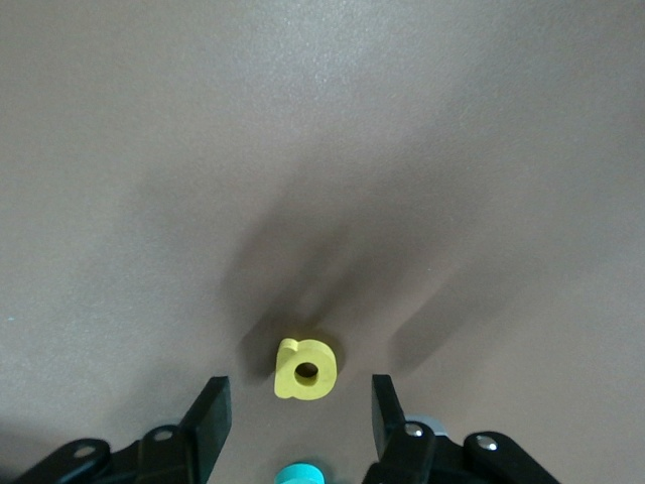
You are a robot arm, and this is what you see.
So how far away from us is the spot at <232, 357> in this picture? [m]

0.163 m

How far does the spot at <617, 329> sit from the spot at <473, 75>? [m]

0.125 m

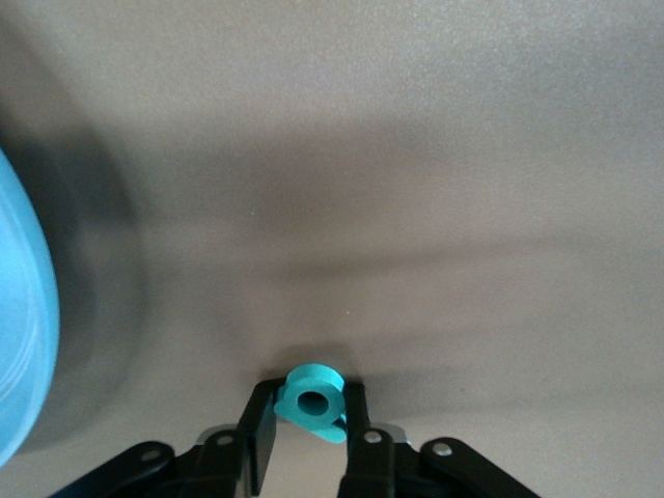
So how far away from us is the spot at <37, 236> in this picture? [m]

0.107 m

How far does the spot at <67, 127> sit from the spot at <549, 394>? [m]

0.191 m

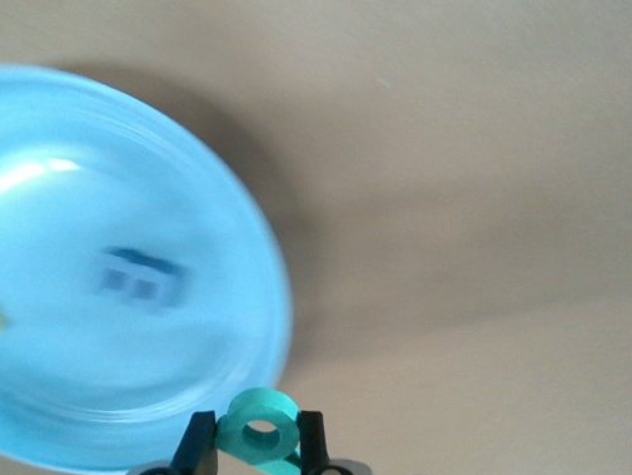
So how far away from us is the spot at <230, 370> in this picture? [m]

0.235 m

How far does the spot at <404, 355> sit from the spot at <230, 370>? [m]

0.087 m

